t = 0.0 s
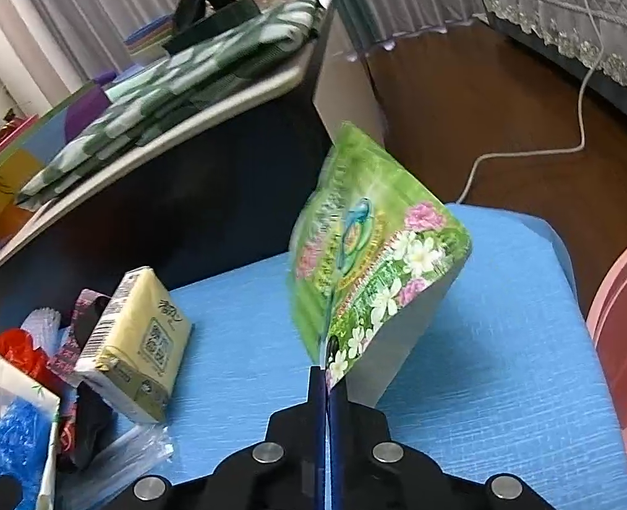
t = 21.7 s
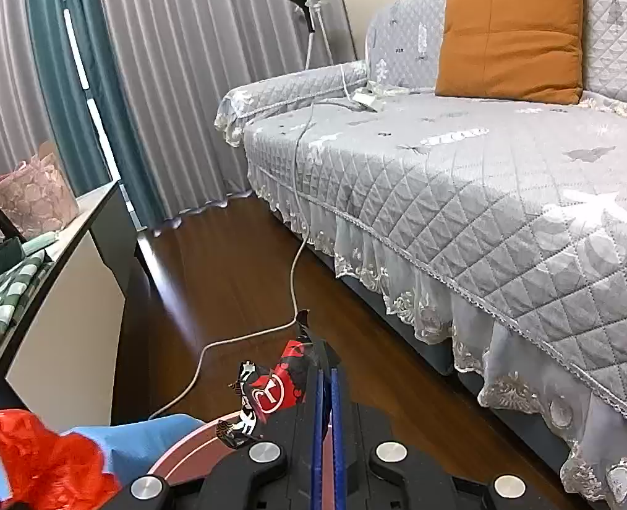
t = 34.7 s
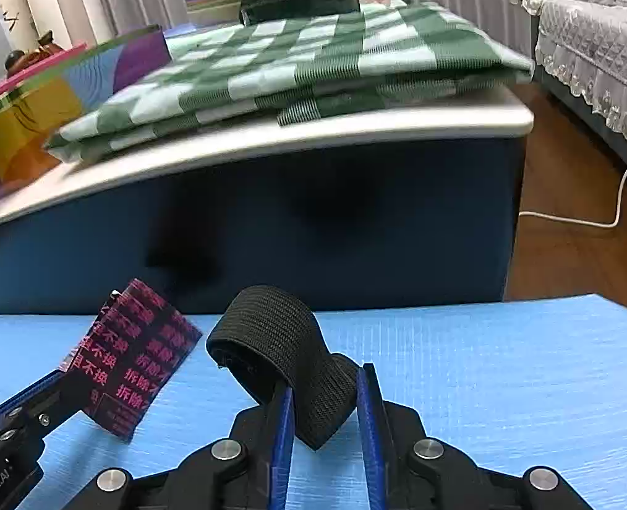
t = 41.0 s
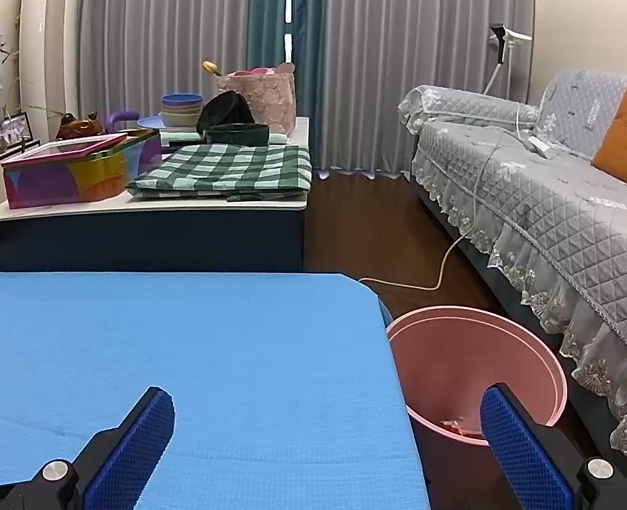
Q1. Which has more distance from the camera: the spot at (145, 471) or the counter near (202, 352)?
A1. The counter near (202, 352)

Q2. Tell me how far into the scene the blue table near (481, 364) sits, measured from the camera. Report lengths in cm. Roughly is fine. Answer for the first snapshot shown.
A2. About 14 cm

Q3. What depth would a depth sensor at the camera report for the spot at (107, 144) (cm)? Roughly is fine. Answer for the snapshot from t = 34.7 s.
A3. About 18 cm

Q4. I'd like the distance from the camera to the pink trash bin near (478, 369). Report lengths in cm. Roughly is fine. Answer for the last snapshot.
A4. About 53 cm

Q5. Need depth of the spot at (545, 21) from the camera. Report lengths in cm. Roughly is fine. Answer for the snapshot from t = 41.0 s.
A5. About 170 cm

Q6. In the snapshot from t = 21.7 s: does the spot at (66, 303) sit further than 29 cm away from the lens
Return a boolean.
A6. True

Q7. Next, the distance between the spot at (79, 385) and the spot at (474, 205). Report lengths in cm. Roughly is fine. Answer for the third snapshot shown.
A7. About 20 cm

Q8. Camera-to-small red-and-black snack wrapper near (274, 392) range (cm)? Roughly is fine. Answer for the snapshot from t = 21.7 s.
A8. About 13 cm

